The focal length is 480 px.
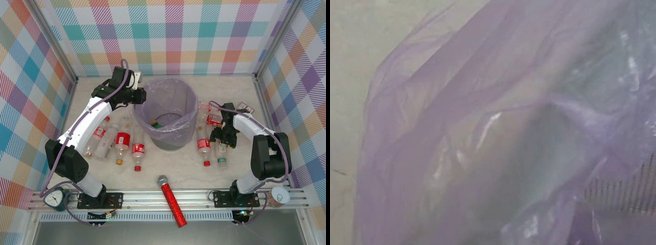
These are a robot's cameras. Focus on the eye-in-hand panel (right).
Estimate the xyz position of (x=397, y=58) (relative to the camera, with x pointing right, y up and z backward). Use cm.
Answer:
(-7.4, 5.0, -37.6)

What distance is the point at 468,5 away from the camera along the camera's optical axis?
0.434 metres

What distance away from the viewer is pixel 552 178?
65mm

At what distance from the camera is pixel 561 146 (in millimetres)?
67

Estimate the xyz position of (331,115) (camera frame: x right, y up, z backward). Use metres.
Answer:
(-0.119, 0.006, -0.344)

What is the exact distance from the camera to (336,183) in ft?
1.075

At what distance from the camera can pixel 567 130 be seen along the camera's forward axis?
6.8 cm

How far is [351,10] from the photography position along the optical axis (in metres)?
0.385

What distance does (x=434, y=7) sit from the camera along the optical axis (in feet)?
1.381

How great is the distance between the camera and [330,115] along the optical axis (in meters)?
0.344

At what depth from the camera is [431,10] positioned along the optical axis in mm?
419
